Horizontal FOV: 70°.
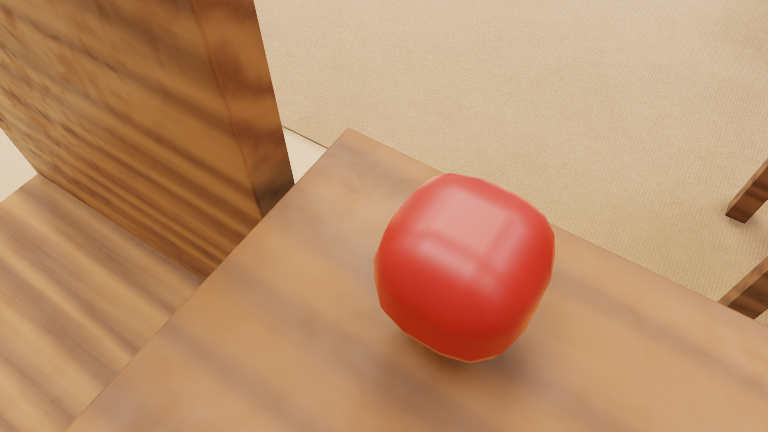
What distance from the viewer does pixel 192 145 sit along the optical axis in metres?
0.380

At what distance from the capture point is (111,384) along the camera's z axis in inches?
11.83

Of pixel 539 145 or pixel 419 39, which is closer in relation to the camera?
pixel 539 145

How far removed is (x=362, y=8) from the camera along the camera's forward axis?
171.4cm

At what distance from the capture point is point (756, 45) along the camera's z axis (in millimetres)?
1597

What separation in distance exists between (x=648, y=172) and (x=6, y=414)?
1315 millimetres

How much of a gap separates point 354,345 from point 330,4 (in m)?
1.603

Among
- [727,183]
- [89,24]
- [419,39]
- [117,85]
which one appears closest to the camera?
[89,24]

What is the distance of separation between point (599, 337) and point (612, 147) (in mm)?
1175

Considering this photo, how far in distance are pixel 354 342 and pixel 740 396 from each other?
210mm

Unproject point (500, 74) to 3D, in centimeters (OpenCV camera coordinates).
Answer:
(32.5, -39.5, 153.3)

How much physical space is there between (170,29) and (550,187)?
1.135 m

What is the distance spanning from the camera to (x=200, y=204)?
460 mm

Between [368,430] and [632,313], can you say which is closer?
[368,430]

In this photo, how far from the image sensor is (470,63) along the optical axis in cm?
156.1

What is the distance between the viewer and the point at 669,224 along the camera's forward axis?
4.065 feet

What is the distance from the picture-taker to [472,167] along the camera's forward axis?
1340mm

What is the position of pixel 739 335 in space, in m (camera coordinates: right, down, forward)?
(0.203, 0.068, 0.314)

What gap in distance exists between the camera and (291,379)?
30.1 centimetres

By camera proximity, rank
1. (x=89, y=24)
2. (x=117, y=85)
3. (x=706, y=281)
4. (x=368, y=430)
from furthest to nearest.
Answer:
(x=706, y=281) → (x=117, y=85) → (x=89, y=24) → (x=368, y=430)

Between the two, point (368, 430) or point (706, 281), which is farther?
point (706, 281)

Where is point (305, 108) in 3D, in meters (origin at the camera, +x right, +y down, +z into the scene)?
(-0.209, -0.286, 1.461)

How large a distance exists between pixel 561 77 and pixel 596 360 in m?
1.356
